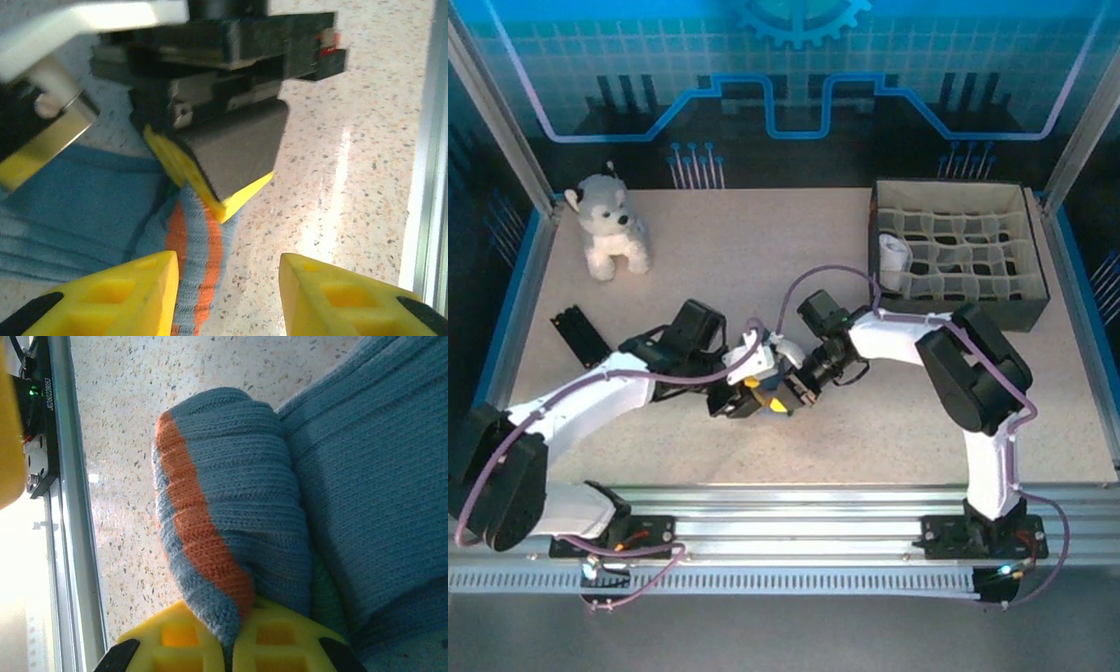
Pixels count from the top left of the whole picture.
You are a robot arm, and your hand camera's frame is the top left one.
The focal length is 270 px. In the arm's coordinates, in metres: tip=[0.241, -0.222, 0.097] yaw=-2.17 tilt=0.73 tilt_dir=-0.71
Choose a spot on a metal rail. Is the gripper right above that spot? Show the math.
Metal rail: pixel (431, 175)
Going straight down, the gripper lands at: (219, 257)
Gap right in the picture ≈ 0.160 m
Gap up in the picture ≈ 0.055 m
Picture right, in the arm's axes = (cos(yaw), sin(yaw)) = (cos(-2.17), sin(-2.17)) = (-0.564, -0.826)
Picture up, in the arm's axes = (-sin(yaw), cos(yaw)) = (0.826, -0.564)
Move = gap right * picture right + gap up * picture up = 0.160 * (-0.564, -0.826) + 0.055 * (0.826, -0.564) = (-0.045, -0.163) m
Target = tip + move = (0.241, -0.222) + (-0.045, -0.163) = (0.196, -0.385) m
Distance to move = sqrt((-0.045)^2 + (-0.163)^2) = 0.169 m
Lined up (within 0.02 m)? 0.169 >= 0.02, so no
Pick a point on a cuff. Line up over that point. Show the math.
Cuff: pixel (196, 245)
Going straight down, the gripper lands at: (219, 257)
Gap right in the picture ≈ -0.011 m
Gap up in the picture ≈ 0.006 m
Picture right, in the arm's axes = (cos(yaw), sin(yaw)) = (cos(-2.17), sin(-2.17)) = (-0.564, -0.826)
Picture up, in the arm's axes = (-sin(yaw), cos(yaw)) = (0.826, -0.564)
Move = gap right * picture right + gap up * picture up = -0.011 * (-0.564, -0.826) + 0.006 * (0.826, -0.564) = (0.011, 0.006) m
Target = tip + move = (0.241, -0.222) + (0.011, 0.006) = (0.252, -0.216) m
Distance to move = sqrt(0.011^2 + 0.006^2) = 0.013 m
Lined up already (within 0.02 m)? 0.013 < 0.02, so yes
